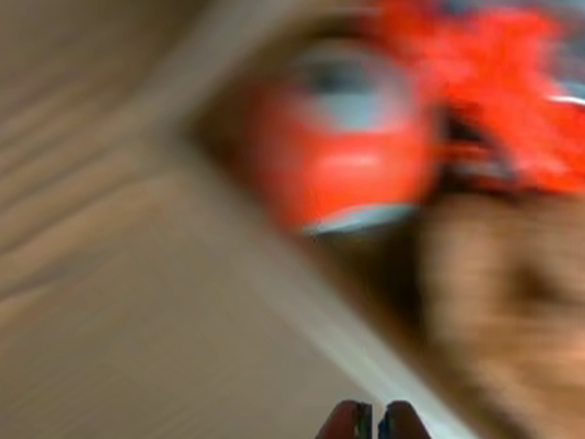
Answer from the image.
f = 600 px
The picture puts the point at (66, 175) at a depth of 266 mm.
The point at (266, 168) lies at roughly 169 mm from the camera.
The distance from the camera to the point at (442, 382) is 185 mm.
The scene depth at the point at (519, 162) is 175 mm.
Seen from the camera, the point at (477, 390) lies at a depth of 182 mm.
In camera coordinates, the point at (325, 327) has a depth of 252 mm.
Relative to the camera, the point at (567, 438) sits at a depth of 164 mm.
